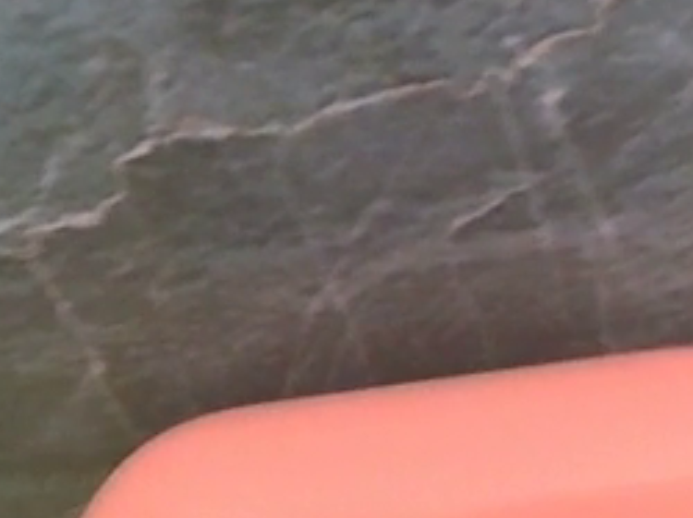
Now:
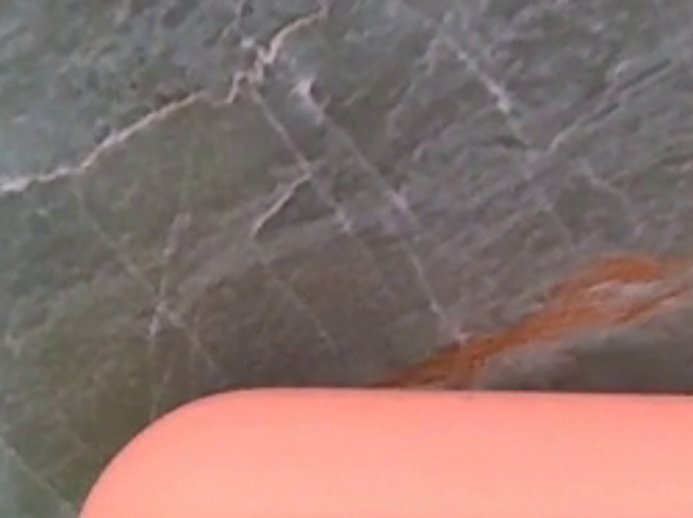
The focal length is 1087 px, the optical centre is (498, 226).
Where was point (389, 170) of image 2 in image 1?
[608, 197]
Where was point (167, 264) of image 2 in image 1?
[351, 245]
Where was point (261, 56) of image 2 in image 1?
[519, 58]
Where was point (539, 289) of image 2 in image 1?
out of view
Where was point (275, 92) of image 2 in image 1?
[522, 96]
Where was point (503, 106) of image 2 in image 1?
out of view
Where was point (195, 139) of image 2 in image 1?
[423, 126]
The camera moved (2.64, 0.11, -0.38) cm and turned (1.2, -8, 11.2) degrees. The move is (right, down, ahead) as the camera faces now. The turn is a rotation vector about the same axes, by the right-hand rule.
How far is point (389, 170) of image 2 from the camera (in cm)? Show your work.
Same point in image 1: (608, 197)
Lens distortion: small
Corrected for the turn = (608, 197) rotated by (-1.2, 8, -11.2) degrees = (758, 183)
Parallax in x = 758 − 389 = 369 px
Pixels from centre = 758 − 498 = 260 px
Depth = (focal length × move right − pixels from centre × move ahead) ÷ parallax = (1087 × 2.64 − 260 × (-0.38)) ÷ 369 = (2869.68 − (-98.8)) ÷ 369 = 2968.48 ÷ 369 = 8.0 cm
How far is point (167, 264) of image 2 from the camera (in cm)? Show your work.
Same point in image 1: (351, 245)
Lens distortion: small
Corrected for the turn = (351, 245) rotated by (-1.2, 8, -11.2) degrees = (511, 281)
Parallax in x = 511 − 167 = 344 px
Pixels from centre = 511 − 498 = 13 px
Depth = (focal length × move right − pixels from centre × move ahead) ÷ parallax = (1087 × 2.64 − 13 × (-0.38)) ÷ 344 = (2869.68 − (-4.94)) ÷ 344 = 2874.62 ÷ 344 = 8.4 cm
